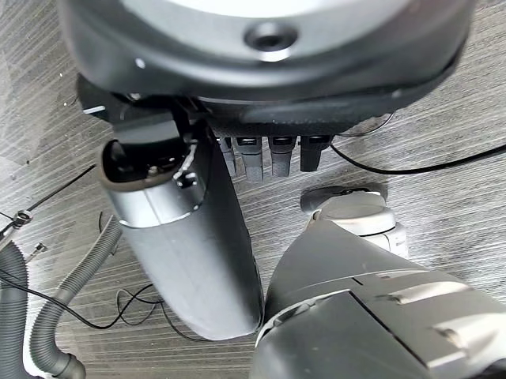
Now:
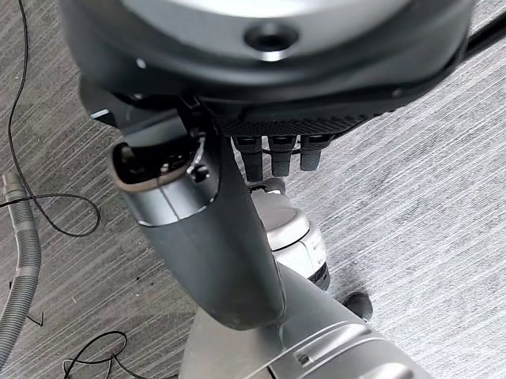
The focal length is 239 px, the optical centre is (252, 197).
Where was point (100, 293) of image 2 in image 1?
hidden
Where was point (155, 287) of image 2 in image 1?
hidden
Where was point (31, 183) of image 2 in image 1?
hidden
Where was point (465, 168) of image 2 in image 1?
out of view
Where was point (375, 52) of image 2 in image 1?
on the gripper
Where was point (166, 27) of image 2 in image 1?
on the gripper
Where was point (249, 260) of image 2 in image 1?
on the gripper
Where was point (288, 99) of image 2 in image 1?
on the gripper
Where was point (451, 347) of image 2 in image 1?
out of view
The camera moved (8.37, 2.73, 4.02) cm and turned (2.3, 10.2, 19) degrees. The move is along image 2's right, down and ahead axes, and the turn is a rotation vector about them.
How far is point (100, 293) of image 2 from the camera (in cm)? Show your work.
In image 1: hidden, so can't triangulate
Depth ≈ 62.9 cm
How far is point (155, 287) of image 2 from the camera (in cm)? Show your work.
In image 1: hidden, so can't triangulate
Depth ≈ 61.0 cm
